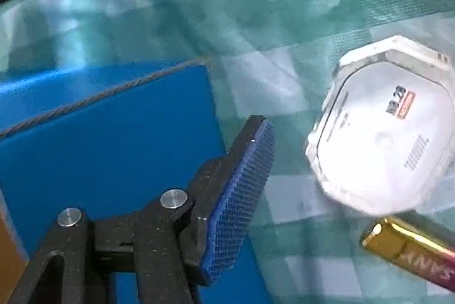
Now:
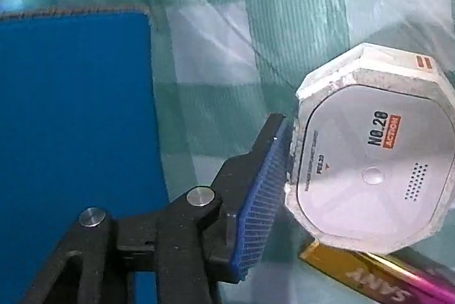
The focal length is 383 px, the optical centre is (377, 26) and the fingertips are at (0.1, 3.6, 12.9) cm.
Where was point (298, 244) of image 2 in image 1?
[358, 234]
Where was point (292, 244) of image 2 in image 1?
[351, 235]
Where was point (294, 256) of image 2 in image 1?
[355, 245]
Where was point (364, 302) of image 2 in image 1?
[417, 283]
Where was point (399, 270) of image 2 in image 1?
[442, 250]
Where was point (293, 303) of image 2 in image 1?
[356, 289]
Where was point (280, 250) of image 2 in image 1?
[340, 242]
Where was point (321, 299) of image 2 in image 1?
[380, 284]
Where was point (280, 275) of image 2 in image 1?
[342, 264]
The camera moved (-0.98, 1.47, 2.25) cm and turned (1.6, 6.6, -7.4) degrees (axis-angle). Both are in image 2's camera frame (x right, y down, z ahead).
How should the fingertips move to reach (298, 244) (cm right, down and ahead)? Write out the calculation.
Match in image 1: (358, 234)
Lens distortion: too large to triangulate
Estimated depth ≈ 13.4 cm
Right of the camera ≈ -3.2 cm
Down from the camera ≈ 8.8 cm
Offset = (right, down, depth) - fingertips = (-3.2, 8.8, 13.4) - (0.1, 3.6, 12.9) = (-3.3, 5.2, 0.5) cm
Between the fingers? no
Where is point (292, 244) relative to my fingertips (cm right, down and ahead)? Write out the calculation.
Match in image 1: (351, 235)
Lens distortion: too large to triangulate
Estimated depth ≈ 13.5 cm
Right of the camera ≈ -3.5 cm
Down from the camera ≈ 8.9 cm
Offset = (right, down, depth) - fingertips = (-3.5, 8.9, 13.5) - (0.1, 3.6, 12.9) = (-3.6, 5.3, 0.6) cm
Between the fingers? no
